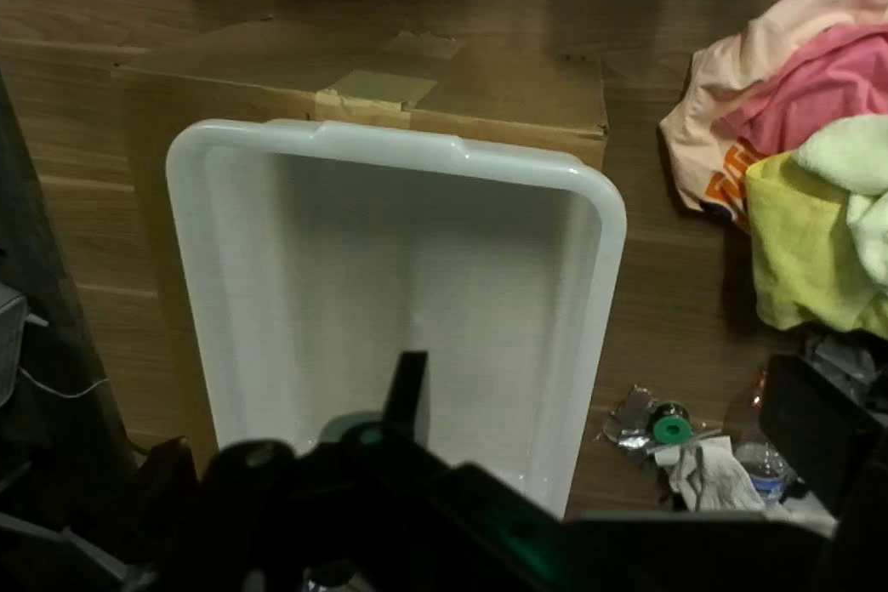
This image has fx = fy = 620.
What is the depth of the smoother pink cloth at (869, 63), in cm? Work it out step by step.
Actual size ≈ 8.0 cm
Endpoints: (861, 26), (881, 113)
Size in the image = √((881 - 861)² + (113 - 26)²) = 89 px
Depth = focal length · actual size / size in the image = 620 · 8.0 / 89 = 55.7 cm
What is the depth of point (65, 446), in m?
2.231
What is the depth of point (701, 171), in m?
0.644
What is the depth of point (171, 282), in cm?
52.0
